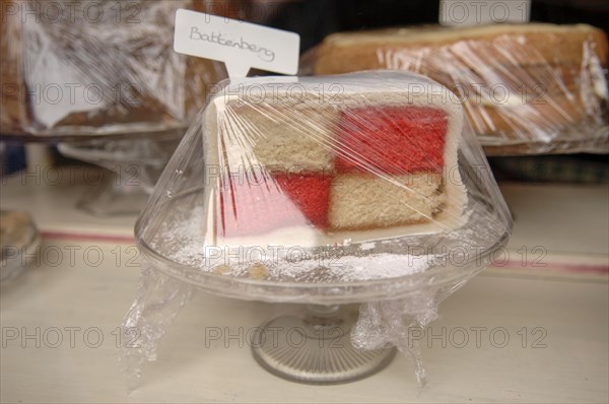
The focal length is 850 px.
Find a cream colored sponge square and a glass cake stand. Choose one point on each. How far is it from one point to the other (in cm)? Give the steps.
Cream colored sponge square: pixel (285, 136), depth ≈ 49.9 cm
Glass cake stand: pixel (321, 267), depth ≈ 47.1 cm
Gap across the image ≈ 7.8 cm
Depth gap = 49.9 - 47.1 = 2.8 cm
Straight-line distance = sqrt(gap across the image^2 + depth gap^2) = sqrt(7.8^2 + 2.8^2) = 8.3 cm
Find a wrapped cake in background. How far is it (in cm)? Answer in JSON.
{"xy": [498, 78], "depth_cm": 60.3}
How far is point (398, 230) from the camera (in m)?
0.52
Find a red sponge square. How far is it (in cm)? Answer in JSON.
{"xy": [273, 203], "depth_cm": 50.2}
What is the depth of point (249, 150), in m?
0.50
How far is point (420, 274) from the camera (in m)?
0.45
